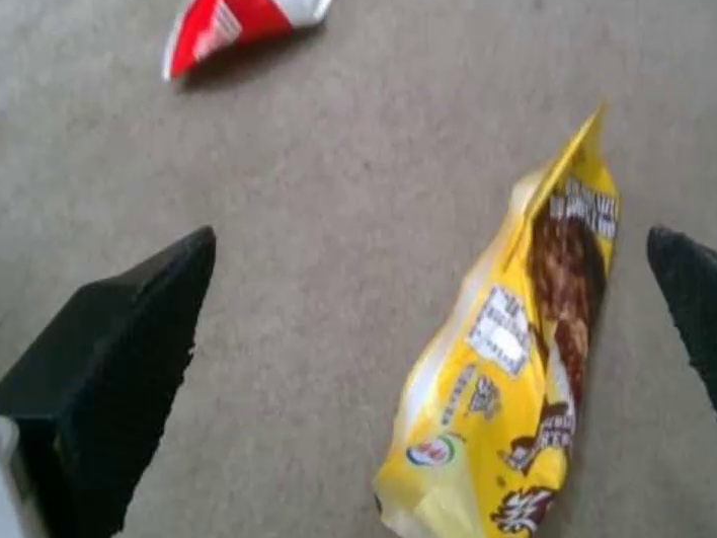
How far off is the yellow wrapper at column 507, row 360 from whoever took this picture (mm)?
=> Along the camera's viewing axis, the yellow wrapper at column 507, row 360 is 223 mm out.
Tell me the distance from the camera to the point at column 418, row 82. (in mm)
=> Along the camera's viewing axis, the point at column 418, row 82 is 330 mm out.
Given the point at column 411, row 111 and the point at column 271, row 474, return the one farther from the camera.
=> Comparing the point at column 271, row 474 and the point at column 411, row 111, the more distant object is the point at column 411, row 111.
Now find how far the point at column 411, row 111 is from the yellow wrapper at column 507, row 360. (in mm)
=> The distance of the yellow wrapper at column 507, row 360 from the point at column 411, row 111 is about 147 mm.
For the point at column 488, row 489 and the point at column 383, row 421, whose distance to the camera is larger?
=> Of the point at column 488, row 489 and the point at column 383, row 421, the more distant from the viewpoint is the point at column 383, row 421.
